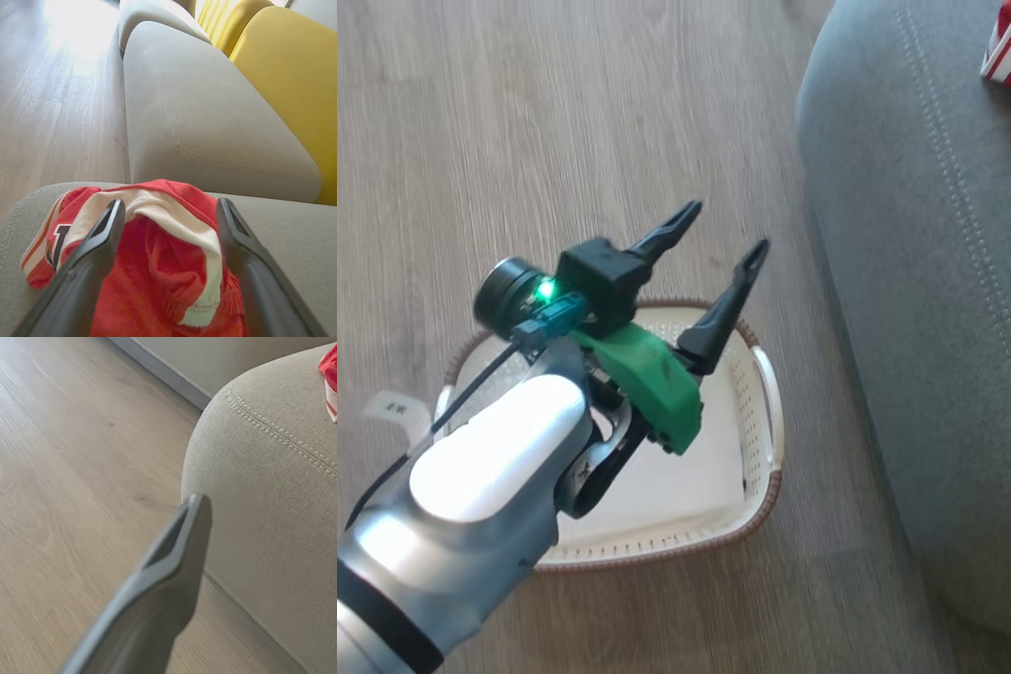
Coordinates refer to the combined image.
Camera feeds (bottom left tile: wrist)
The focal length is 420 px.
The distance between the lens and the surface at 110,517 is seventy-six centimetres.
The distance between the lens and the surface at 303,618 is forty-one centimetres.
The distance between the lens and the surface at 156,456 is eighty-seven centimetres.
